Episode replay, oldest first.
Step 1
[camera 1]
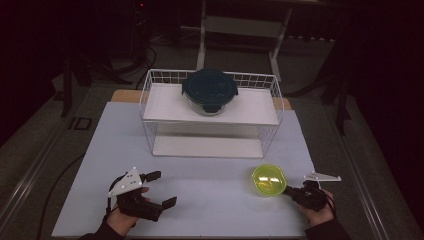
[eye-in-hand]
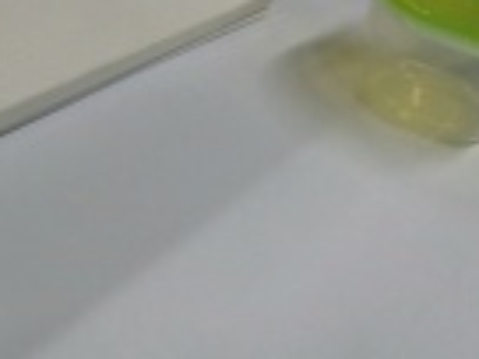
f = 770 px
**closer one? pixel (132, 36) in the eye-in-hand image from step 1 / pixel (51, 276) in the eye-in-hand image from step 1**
pixel (51, 276) in the eye-in-hand image from step 1

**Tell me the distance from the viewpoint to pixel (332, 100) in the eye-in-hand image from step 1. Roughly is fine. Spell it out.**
fifteen inches

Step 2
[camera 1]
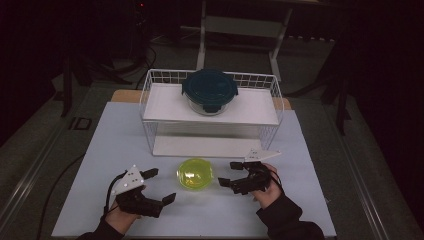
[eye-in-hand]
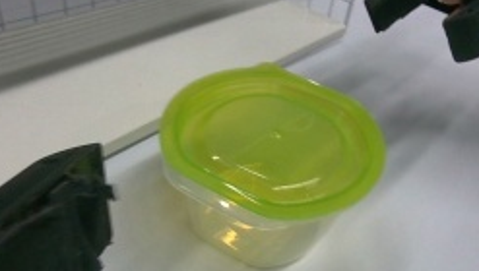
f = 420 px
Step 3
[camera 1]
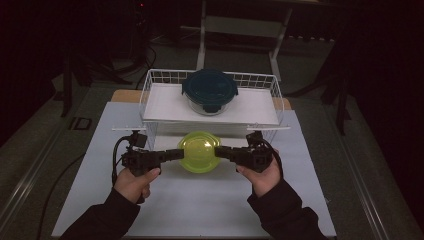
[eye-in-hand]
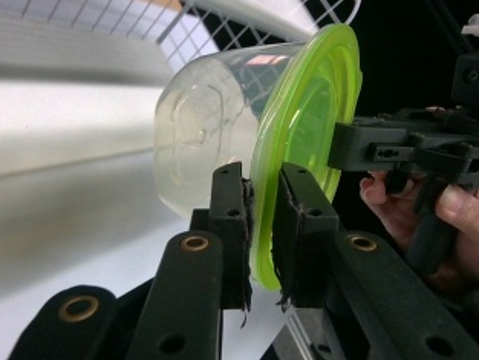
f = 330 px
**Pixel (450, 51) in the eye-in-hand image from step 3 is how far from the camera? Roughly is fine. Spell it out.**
thirty-nine inches

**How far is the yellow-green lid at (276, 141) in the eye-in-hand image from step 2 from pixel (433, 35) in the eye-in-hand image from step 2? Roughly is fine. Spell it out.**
fourteen inches

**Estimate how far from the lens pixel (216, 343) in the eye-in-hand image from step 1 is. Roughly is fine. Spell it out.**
nine inches

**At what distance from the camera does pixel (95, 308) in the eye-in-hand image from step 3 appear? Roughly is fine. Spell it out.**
two inches

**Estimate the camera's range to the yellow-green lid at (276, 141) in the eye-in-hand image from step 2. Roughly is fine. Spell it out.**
eight inches

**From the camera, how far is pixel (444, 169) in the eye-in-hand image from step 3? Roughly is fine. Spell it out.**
seven inches

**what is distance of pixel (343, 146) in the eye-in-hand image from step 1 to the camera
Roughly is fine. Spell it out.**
fourteen inches

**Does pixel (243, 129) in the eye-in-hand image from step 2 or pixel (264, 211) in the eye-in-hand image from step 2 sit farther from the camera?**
pixel (243, 129) in the eye-in-hand image from step 2

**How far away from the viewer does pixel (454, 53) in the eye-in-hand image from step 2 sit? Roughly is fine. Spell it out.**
eight inches

